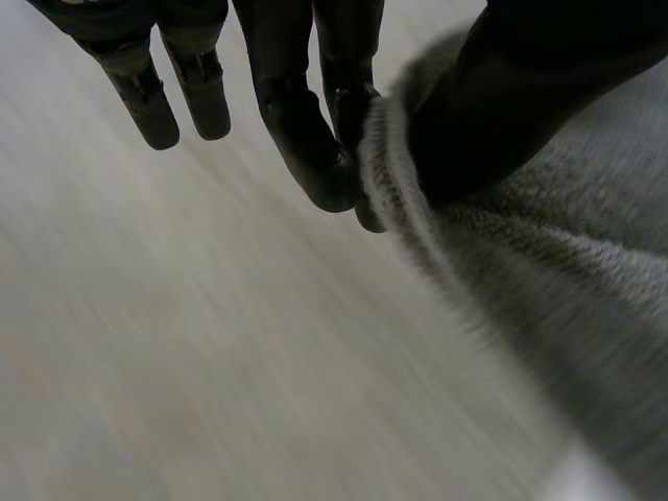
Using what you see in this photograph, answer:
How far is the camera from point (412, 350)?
0.563m

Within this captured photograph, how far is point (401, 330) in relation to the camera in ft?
1.871

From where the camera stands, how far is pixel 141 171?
1.985ft

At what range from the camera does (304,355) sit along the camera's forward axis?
0.543 metres

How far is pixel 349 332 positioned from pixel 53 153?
0.504 m

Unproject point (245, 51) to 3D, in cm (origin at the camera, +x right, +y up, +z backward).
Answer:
(-15.6, 35.3, -71.0)

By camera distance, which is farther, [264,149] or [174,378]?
[264,149]

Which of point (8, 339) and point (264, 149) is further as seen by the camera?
point (264, 149)

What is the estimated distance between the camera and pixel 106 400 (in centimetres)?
49.7

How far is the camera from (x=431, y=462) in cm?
51.5

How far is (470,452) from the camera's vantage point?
525 millimetres

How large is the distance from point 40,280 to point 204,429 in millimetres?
294

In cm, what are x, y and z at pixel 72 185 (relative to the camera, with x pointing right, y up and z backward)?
(-37.8, 9.9, -58.5)

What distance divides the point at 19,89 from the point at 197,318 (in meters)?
0.466

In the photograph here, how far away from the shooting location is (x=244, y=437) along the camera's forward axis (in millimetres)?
501

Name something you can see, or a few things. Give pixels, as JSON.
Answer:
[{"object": "towel", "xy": [543, 303]}]

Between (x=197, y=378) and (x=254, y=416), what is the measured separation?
0.087 m
